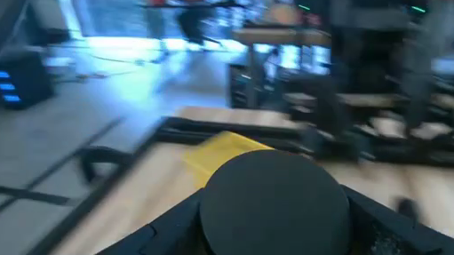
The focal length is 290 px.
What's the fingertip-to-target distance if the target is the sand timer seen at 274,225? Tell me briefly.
2.8 cm from the fingertips.
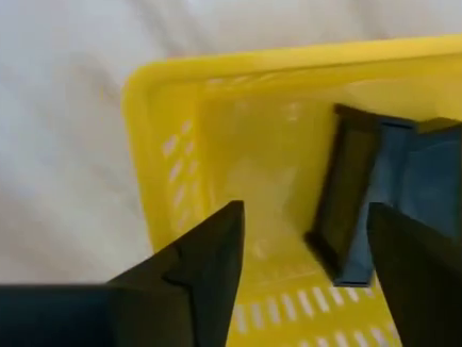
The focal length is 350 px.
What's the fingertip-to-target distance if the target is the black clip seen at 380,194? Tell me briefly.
3.3 cm from the fingertips.
